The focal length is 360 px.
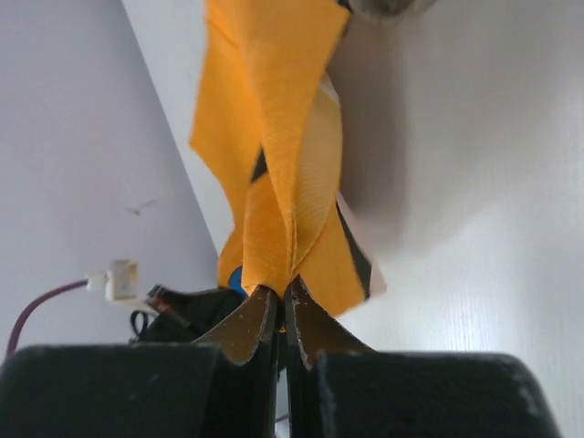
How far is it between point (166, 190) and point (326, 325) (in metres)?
0.802

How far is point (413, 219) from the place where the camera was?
0.360 meters

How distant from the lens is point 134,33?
0.652 meters

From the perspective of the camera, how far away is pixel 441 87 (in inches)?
11.09

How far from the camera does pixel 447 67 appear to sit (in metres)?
0.272

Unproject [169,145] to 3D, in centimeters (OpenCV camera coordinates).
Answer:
(-27.2, -17.0, 79.0)

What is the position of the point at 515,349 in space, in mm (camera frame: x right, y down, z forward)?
(215, 122, 340)

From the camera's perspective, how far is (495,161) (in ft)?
0.902

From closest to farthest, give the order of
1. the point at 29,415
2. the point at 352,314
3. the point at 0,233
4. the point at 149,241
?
the point at 29,415 < the point at 352,314 < the point at 0,233 < the point at 149,241

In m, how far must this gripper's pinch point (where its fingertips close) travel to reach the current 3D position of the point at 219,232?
0.637

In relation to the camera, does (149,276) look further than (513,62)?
Yes

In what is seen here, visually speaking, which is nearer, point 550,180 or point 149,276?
point 550,180

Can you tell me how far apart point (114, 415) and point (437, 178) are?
1.077ft

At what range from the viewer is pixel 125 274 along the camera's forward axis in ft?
1.262

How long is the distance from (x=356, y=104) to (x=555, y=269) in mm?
222

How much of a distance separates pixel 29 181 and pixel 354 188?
0.616m

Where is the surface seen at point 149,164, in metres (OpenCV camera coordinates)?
(-0.317, -0.127, 0.791)

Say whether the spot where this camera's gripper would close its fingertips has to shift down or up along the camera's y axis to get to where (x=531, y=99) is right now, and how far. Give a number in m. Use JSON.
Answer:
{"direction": "up", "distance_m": 0.103}

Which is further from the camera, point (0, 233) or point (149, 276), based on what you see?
point (149, 276)

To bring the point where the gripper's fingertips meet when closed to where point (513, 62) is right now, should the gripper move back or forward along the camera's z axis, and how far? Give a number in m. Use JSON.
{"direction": "forward", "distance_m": 0.090}

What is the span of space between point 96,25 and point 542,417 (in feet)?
2.823

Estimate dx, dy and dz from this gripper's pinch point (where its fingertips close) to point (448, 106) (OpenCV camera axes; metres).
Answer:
(0.129, -0.113, 0.135)

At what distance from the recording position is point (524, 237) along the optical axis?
0.284 m

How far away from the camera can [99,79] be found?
27.57 inches

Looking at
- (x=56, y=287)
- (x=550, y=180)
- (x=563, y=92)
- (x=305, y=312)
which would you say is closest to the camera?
(x=305, y=312)

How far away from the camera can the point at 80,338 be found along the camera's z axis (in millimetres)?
763

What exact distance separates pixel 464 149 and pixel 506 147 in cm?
3.1
